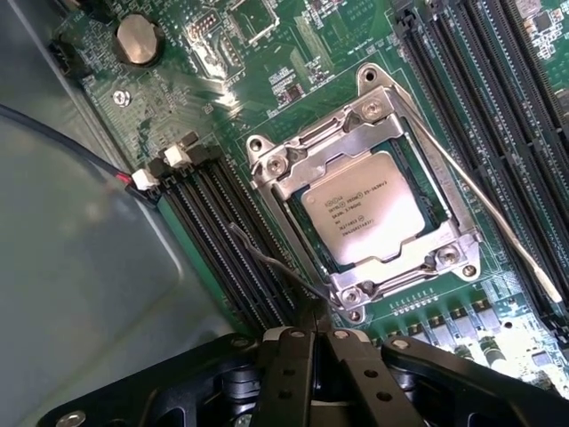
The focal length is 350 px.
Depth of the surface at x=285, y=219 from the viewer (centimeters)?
16.5

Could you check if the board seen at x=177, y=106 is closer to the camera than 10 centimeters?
No.

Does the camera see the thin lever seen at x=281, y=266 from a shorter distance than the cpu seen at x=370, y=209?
No.

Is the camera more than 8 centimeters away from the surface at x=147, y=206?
Yes.

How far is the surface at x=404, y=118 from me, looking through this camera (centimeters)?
14.1

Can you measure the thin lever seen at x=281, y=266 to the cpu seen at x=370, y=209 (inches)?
2.1

